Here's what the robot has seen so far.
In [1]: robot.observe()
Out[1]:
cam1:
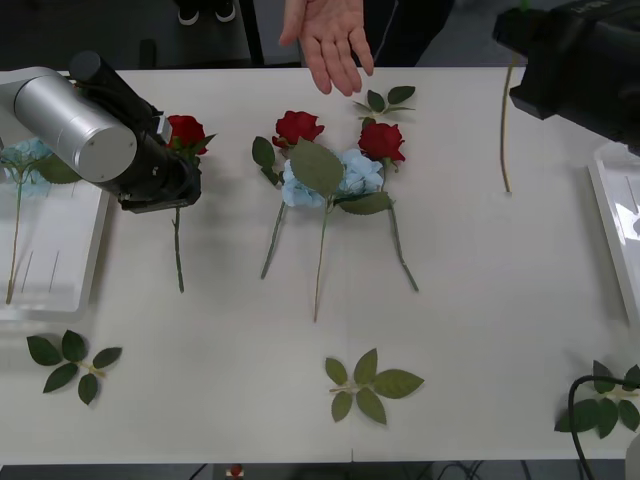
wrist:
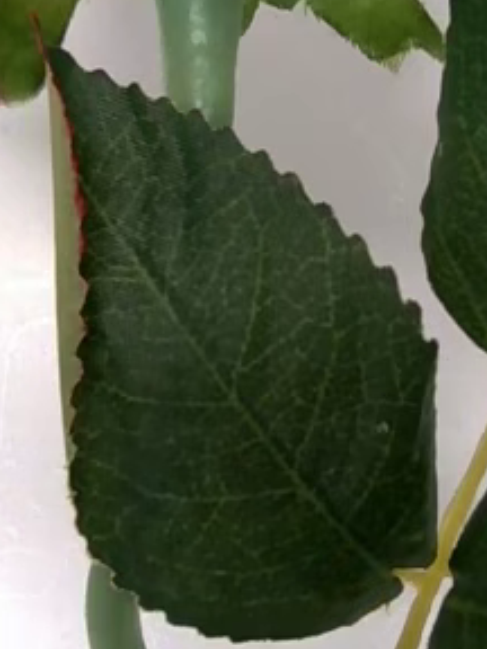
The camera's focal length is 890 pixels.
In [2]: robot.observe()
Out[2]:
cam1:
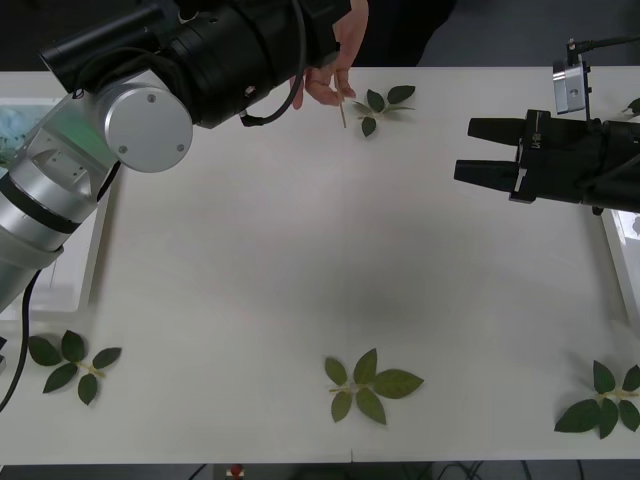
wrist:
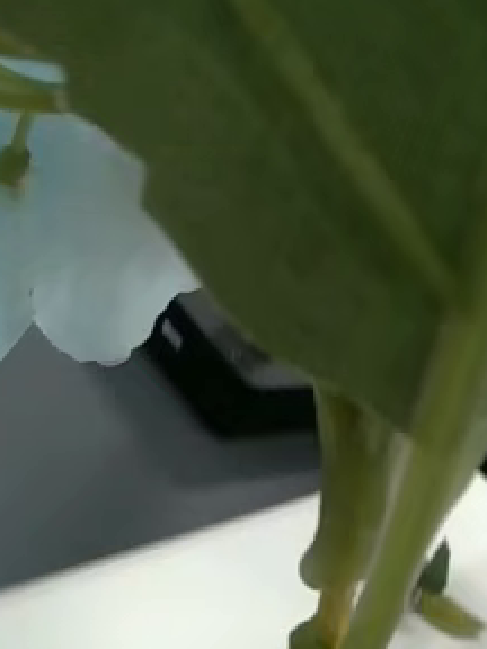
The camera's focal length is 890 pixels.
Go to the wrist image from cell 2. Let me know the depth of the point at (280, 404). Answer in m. 2.370
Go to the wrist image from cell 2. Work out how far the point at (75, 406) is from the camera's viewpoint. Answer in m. 2.116
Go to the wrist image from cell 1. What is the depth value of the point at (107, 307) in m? 0.072
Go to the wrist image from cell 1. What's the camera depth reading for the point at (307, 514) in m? 0.075
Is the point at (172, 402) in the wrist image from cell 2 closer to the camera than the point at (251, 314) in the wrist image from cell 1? Nope
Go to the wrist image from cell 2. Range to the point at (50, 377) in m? 2.170
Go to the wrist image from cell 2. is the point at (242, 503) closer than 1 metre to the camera Nope
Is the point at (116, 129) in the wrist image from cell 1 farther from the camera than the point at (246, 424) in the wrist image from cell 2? Nope
